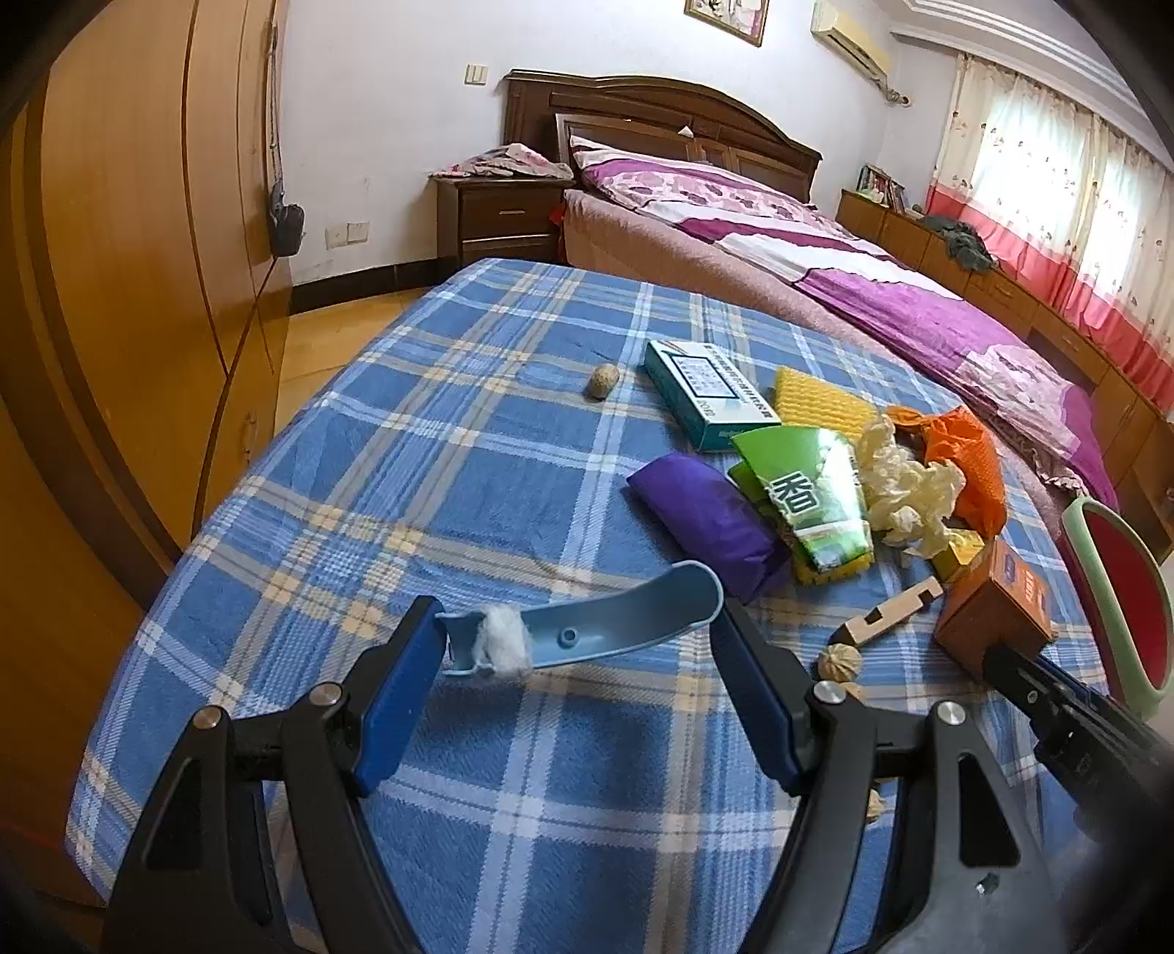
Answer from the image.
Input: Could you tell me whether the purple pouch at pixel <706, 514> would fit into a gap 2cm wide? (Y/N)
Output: N
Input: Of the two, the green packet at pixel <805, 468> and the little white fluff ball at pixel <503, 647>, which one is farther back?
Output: The green packet
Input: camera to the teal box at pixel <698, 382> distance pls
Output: 24.0cm
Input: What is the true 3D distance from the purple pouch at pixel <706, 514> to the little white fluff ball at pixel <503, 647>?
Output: 9.7cm
